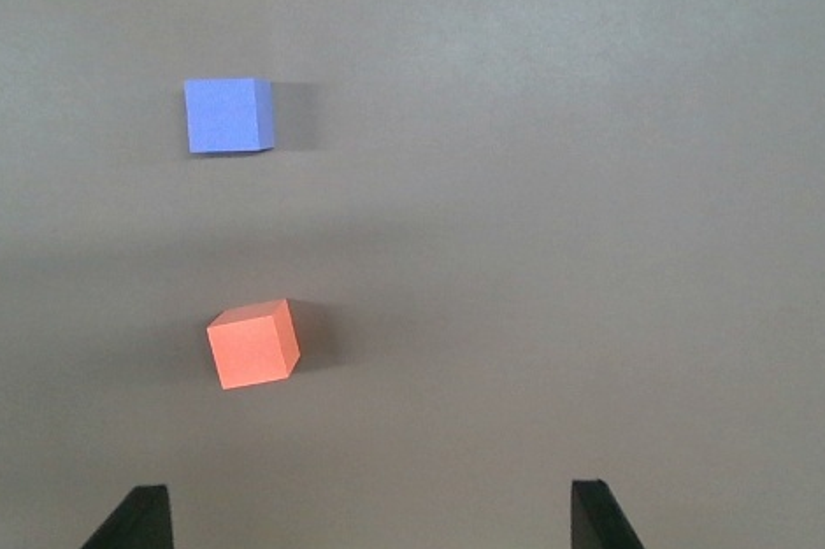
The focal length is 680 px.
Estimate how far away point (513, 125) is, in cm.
62.8
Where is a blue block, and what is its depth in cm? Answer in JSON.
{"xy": [227, 111], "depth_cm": 57.0}
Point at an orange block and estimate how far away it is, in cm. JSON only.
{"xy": [255, 348], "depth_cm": 60.7}
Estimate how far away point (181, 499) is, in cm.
71.4
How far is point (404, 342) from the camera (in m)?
0.674
